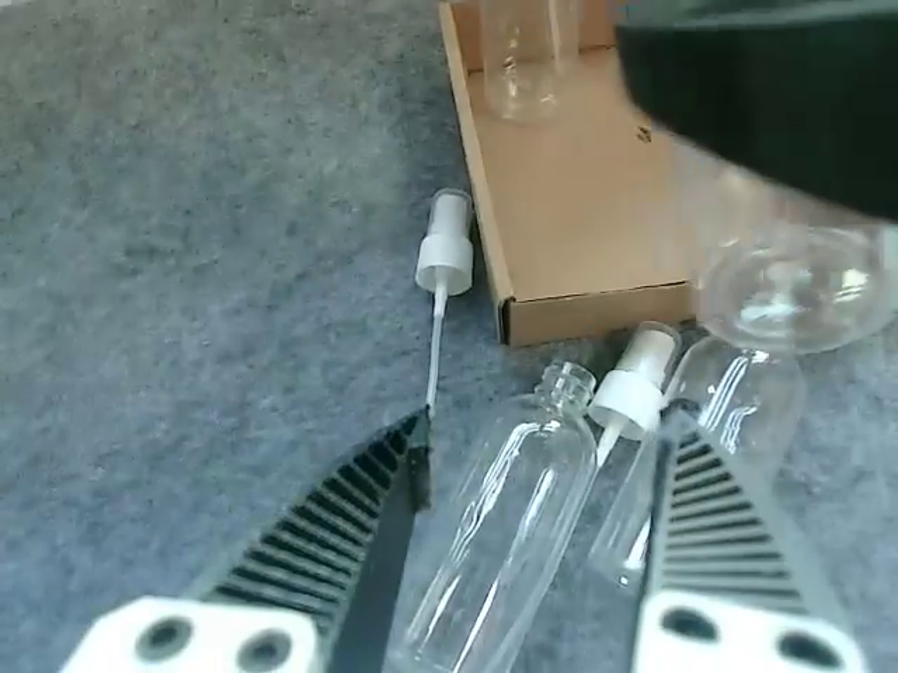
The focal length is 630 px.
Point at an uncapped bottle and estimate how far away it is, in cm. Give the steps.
Pixel: (512, 533)
Opposite edges: (450, 504), (560, 555)
Span in pixels = sqrt((560 - 450)**2 + (555 - 504)**2) = 121 px
Physical span ~ 4.2 cm
Depth = focal length * physical span / span in pixels = 630 * 4.2 / 121 = 21.9 cm
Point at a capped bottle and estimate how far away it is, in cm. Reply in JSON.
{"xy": [724, 398], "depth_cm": 23.7}
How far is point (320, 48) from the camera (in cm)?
32.5
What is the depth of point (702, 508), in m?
0.10
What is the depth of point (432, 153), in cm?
29.3
